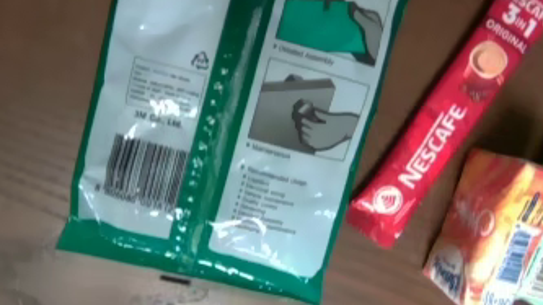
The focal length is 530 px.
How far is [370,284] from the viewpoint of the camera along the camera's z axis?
0.29 m

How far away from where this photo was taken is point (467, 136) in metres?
0.28

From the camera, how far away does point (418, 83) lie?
0.28 m

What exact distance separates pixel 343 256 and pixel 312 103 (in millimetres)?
89

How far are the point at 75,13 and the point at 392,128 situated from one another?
0.17 meters

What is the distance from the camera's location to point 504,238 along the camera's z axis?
0.24 meters

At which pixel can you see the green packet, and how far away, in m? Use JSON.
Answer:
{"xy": [214, 77], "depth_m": 0.250}

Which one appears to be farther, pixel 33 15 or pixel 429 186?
pixel 429 186

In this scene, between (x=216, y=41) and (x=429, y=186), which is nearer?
(x=216, y=41)

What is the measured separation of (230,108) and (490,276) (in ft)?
0.46

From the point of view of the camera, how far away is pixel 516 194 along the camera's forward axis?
0.773 feet

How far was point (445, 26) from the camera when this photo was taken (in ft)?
0.89

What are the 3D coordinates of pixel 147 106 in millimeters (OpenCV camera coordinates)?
(-59, -21, 252)

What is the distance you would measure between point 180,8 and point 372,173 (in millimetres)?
125

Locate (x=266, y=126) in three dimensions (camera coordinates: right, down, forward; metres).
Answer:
(-0.003, -0.012, 0.253)

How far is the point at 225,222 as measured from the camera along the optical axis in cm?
26.0

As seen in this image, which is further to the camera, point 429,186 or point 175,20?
point 429,186

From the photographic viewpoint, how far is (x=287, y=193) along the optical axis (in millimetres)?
259
